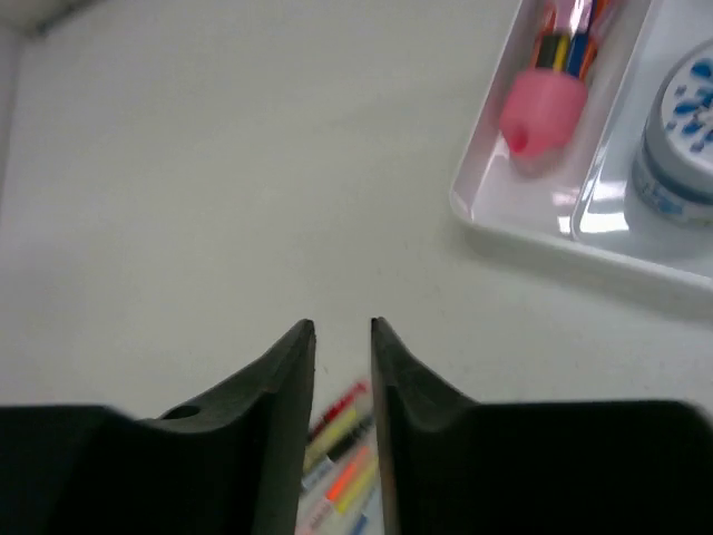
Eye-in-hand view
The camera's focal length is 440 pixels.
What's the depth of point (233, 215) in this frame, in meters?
0.379 meters

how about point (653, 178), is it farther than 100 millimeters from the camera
yes

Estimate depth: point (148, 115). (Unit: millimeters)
456 millimeters

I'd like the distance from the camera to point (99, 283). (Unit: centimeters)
45.0 centimeters

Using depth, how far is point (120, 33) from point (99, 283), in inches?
11.6 inches

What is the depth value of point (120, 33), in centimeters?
50.6 centimeters

